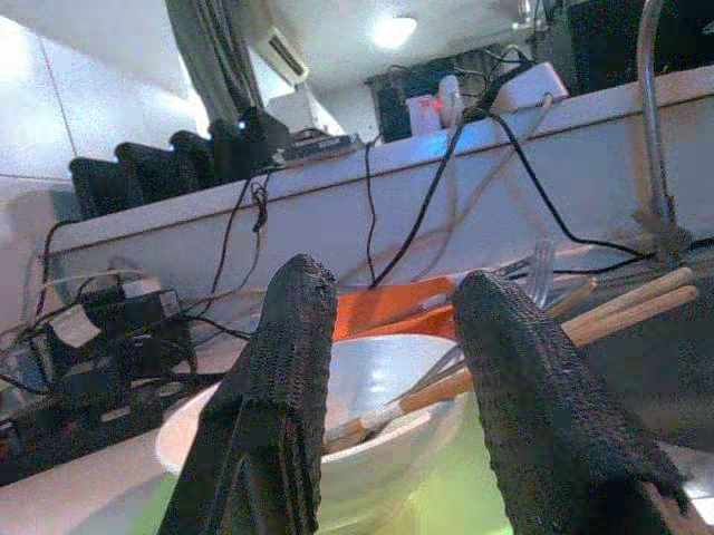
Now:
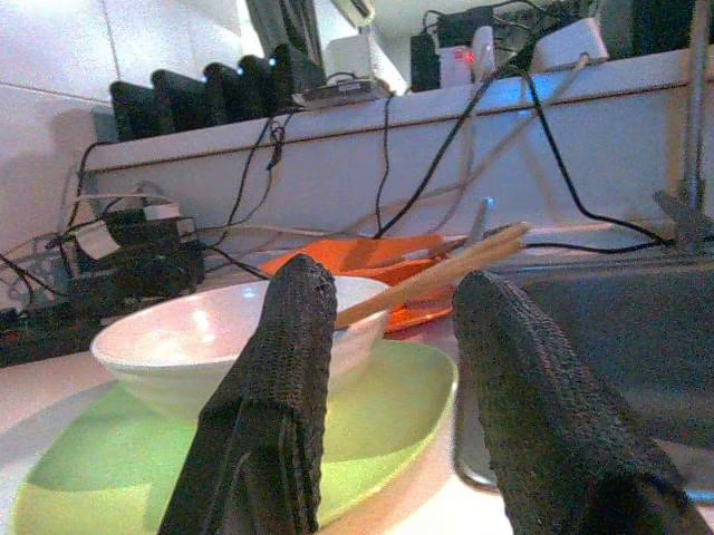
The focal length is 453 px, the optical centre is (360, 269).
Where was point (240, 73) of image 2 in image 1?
[209, 138]
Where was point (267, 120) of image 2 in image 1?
[245, 182]
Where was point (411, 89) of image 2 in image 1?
[381, 139]
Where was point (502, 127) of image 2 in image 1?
[483, 165]
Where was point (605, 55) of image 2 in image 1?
[565, 93]
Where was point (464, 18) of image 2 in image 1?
[425, 70]
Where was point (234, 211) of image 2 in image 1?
[218, 277]
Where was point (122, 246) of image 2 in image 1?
[103, 330]
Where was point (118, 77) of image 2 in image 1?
[75, 154]
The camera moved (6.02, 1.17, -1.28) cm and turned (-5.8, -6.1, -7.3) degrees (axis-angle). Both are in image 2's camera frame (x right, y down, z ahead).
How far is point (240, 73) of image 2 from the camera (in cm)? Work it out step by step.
Match in image 1: (209, 138)
Lens distortion: small
Without the rotation = (209, 138) rotated by (5.8, 6.1, 7.3) degrees = (277, 76)
Disparity in x = 277 - 240 = 37 px
Pixels from centre = 277 - 360 = -83 px
Depth = (focal length · move right - pixels from centre · move ahead) / disparity = (453 · 6.02 - (-83) · (-1.28)) / 37 = (2727.06 - 106.24) / 37 = 2620.82 / 37 = 70.8 cm
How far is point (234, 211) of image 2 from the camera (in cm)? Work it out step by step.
Match in image 1: (218, 277)
Lens distortion: small
Without the rotation = (218, 277) rotated by (5.8, 6.1, 7.3) degrees = (272, 217)
Disparity in x = 272 - 234 = 38 px
Pixels from centre = 272 - 360 = -88 px
Depth = (focal length · move right - pixels from centre · move ahead) / disparity = (453 · 6.02 - (-88) · (-1.28)) / 38 = (2727.06 - 112.64) / 38 = 2614.42 / 38 = 68.8 cm
